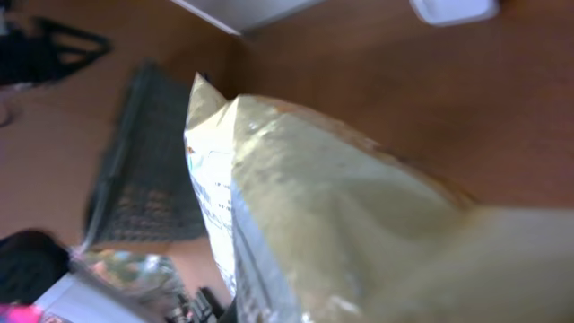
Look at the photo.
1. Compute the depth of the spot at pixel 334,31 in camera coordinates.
Around 61.2 centimeters
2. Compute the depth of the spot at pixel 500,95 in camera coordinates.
Around 32.8 centimeters
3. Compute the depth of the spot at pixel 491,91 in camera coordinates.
Around 33.7 centimeters
